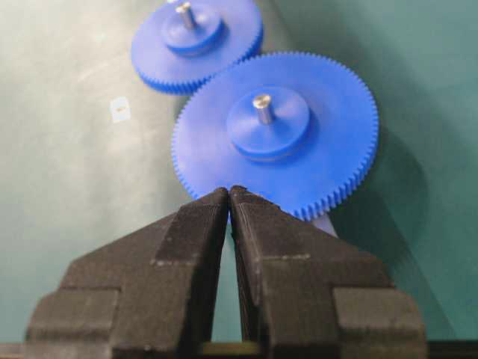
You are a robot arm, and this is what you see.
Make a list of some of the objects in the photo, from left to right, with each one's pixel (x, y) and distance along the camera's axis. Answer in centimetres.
blue plastic gear: [170, 57], 41.4 cm
metal peg: [184, 10], 39.9 cm
metal peg: [262, 103], 32.4 cm
blue plastic gear: [298, 131], 32.9 cm

